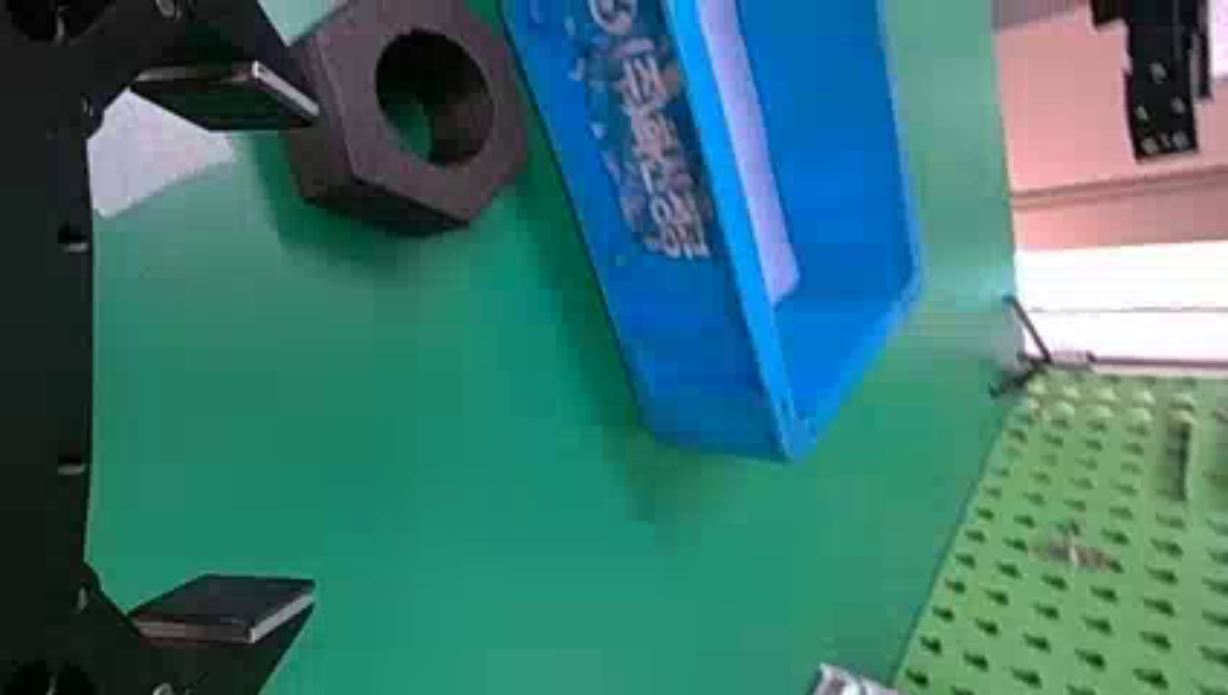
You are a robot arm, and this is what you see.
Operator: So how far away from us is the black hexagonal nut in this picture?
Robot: Approximately 25.5 cm.
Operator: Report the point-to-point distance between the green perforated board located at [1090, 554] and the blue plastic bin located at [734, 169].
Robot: Straight line: 81.3 cm.
